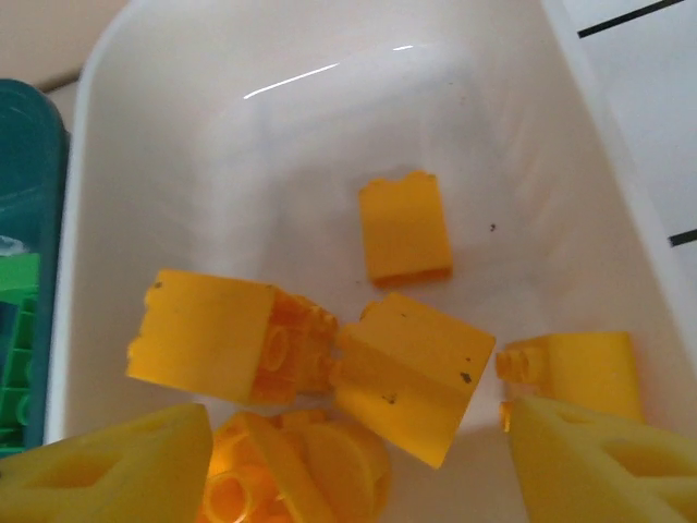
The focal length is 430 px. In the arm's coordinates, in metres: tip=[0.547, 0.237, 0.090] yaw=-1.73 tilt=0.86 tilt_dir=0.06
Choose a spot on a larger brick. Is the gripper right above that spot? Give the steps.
Larger brick: pixel (414, 371)
Going straight down, the gripper lands at: (386, 426)
Offset right in the image ≈ 0.009 m
Offset up in the image ≈ 0.015 m
Image right, in the arm's axes = (cos(yaw), sin(yaw)) = (cos(-1.73), sin(-1.73)) = (-0.159, -0.987)
Image up, in the arm's axes = (-sin(yaw), cos(yaw)) = (0.987, -0.159)
Move = offset right × image right + offset up × image up = 0.009 × (-0.159, -0.987) + 0.015 × (0.987, -0.159) = (0.013, -0.011) m
Target = tip + move = (0.547, 0.237) + (0.013, -0.011) = (0.560, 0.226) m
Length of the move = √(0.013² + (-0.011)²) = 0.017 m
Lined up (within 0.02 m)? 0.017 < 0.02, so yes
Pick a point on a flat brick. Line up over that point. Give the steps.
Flat brick: pixel (405, 229)
Going straight down, the gripper lands at: (386, 426)
Offset right in the image ≈ 0.007 m
Offset up in the image ≈ 0.069 m
Image right, in the arm's axes = (cos(yaw), sin(yaw)) = (cos(-1.73), sin(-1.73)) = (-0.159, -0.987)
Image up, in the arm's axes = (-sin(yaw), cos(yaw)) = (0.987, -0.159)
Move = offset right × image right + offset up × image up = 0.007 × (-0.159, -0.987) + 0.069 × (0.987, -0.159) = (0.067, -0.018) m
Target = tip + move = (0.547, 0.237) + (0.067, -0.018) = (0.614, 0.219) m
Length of the move = √(0.067² + (-0.018)²) = 0.069 m
Already lined up (within 0.02 m)? 0.069 ≥ 0.02, so no
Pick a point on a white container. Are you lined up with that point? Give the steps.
White container: pixel (104, 163)
Going straight down, the gripper lands at: (386, 426)
Offset right in the image ≈ -0.095 m
Offset up in the image ≈ 0.090 m
Image right, in the arm's axes = (cos(yaw), sin(yaw)) = (cos(-1.73), sin(-1.73)) = (-0.159, -0.987)
Image up, in the arm's axes = (-sin(yaw), cos(yaw)) = (0.987, -0.159)
Move = offset right × image right + offset up × image up = -0.095 × (-0.159, -0.987) + 0.090 × (0.987, -0.159) = (0.104, 0.079) m
Target = tip + move = (0.547, 0.237) + (0.104, 0.079) = (0.651, 0.316) m
Length of the move = √(0.104² + 0.079²) = 0.131 m
Lined up (within 0.02 m)? 0.131 ≥ 0.02, so no
